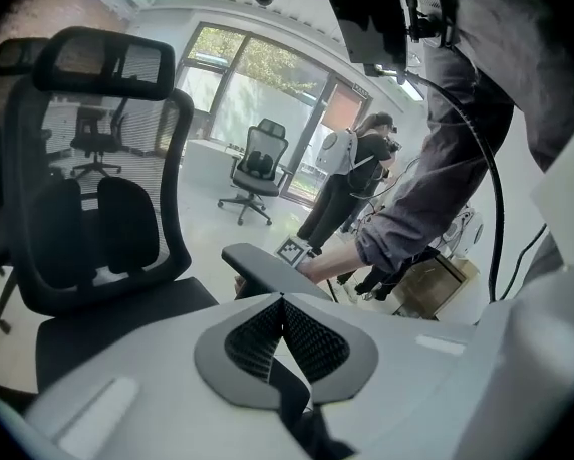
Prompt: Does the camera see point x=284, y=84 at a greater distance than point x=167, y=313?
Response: Yes.

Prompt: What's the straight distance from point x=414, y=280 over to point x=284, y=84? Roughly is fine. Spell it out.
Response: Three hundred thirty-nine centimetres.

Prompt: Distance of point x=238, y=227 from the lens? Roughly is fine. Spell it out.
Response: One hundred forty-eight centimetres.

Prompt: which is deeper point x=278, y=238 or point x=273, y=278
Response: Point x=278, y=238.

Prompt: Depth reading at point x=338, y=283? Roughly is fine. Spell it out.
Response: One hundred thirty-four centimetres.

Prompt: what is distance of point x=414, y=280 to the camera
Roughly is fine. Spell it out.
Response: One hundred thirty-seven centimetres.

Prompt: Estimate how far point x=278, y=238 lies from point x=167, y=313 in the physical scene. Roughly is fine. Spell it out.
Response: One hundred thirty-eight centimetres.

